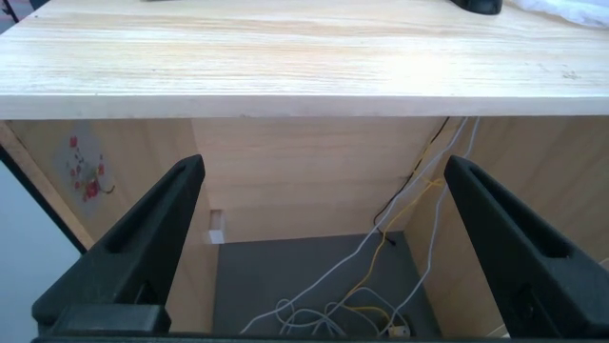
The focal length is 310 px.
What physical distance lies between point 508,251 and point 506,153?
30.13 inches

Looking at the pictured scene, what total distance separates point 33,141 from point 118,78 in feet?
0.306

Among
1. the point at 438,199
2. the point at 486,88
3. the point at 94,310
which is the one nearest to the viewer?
the point at 94,310

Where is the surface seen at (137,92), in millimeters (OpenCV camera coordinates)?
(-107, -56, 202)

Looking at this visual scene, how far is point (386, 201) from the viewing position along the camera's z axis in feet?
3.568

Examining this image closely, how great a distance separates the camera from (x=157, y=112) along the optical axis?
0.209 m

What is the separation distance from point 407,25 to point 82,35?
308mm

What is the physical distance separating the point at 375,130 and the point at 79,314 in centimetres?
83.4

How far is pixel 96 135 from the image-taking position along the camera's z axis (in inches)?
12.89

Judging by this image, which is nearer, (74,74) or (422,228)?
(74,74)

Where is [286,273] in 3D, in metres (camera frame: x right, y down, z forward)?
(-0.053, 0.330, 1.084)

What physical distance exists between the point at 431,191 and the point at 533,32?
0.725 meters

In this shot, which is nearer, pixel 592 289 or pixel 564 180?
pixel 592 289

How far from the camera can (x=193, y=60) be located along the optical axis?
234 mm

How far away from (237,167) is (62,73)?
66.8cm

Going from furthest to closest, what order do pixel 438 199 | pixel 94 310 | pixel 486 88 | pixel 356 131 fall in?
pixel 438 199 → pixel 356 131 → pixel 486 88 → pixel 94 310

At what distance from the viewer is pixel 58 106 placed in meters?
0.197

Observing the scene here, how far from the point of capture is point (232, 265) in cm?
108.7

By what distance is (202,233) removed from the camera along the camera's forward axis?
85.2cm

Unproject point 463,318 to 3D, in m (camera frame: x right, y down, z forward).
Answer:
(0.477, 0.412, 0.915)

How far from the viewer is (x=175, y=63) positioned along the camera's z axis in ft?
0.750

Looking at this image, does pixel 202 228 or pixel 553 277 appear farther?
pixel 202 228

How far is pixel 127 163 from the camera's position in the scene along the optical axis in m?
0.399
